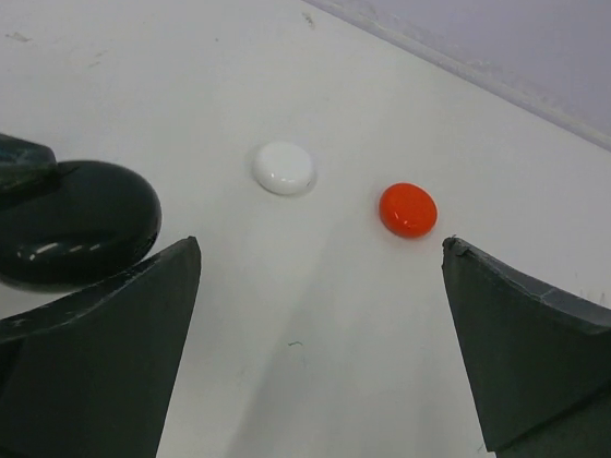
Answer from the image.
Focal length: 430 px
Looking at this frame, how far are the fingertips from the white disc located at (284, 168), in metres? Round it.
0.19 m
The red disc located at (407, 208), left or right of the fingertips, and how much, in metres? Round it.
right 0.07 m
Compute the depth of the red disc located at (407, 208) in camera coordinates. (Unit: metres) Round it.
0.34 m
